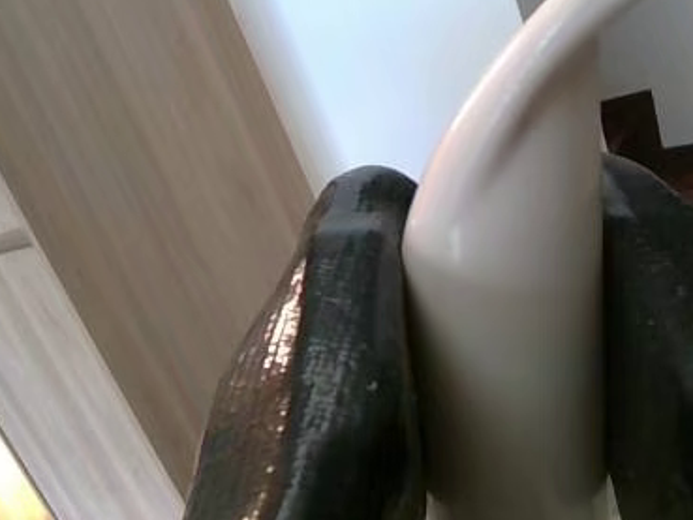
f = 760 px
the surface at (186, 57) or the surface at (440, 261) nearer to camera surface at (440, 261)
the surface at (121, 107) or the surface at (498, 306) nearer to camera surface at (498, 306)
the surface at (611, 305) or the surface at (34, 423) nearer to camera surface at (611, 305)
